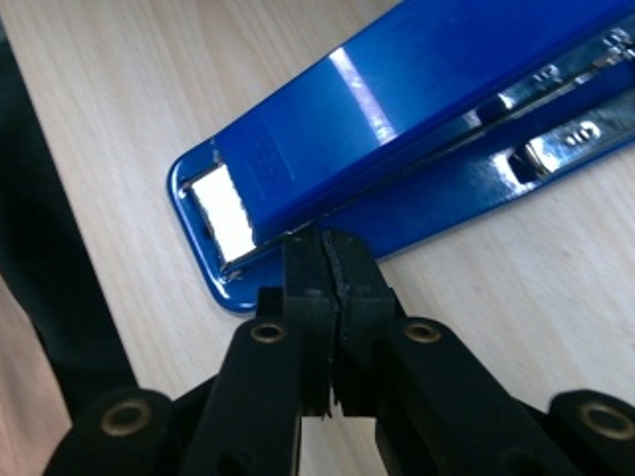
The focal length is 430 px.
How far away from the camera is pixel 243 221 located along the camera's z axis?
119 mm

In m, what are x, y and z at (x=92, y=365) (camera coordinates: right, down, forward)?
(-0.075, 0.043, 0.138)

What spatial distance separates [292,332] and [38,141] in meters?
0.14

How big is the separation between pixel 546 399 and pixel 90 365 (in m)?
0.14

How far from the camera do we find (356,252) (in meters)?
0.09

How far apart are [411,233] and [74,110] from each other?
11.5 centimetres

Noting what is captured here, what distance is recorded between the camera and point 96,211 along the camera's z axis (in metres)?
0.13

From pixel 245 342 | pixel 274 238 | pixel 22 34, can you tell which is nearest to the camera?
pixel 245 342

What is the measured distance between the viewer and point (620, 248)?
115 mm

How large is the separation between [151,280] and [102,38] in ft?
0.28

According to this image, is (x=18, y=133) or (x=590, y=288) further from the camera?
(x=18, y=133)

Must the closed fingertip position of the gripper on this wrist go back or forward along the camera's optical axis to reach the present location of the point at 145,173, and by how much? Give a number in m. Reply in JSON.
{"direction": "forward", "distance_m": 0.018}

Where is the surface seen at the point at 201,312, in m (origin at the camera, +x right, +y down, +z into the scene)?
(-0.034, 0.022, 0.123)

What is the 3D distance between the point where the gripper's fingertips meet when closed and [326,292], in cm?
3.9

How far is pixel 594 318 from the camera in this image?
4.47 inches

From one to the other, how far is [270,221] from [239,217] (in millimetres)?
35

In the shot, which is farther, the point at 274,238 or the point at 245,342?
the point at 274,238

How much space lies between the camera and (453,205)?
0.386 feet

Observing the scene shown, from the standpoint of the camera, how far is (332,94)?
93mm

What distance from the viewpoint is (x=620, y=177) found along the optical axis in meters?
0.12

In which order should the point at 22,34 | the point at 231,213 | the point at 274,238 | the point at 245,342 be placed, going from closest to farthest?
1. the point at 245,342
2. the point at 274,238
3. the point at 231,213
4. the point at 22,34

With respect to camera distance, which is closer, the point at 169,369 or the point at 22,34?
the point at 169,369

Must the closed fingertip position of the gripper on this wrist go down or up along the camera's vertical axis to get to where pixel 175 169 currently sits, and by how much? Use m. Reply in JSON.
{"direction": "up", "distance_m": 0.027}

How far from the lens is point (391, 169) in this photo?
10.9 cm

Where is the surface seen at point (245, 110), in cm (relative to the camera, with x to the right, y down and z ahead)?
(-2.2, -3.9, 13.1)

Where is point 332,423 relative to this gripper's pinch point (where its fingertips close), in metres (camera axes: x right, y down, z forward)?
(0.004, 0.043, 0.002)
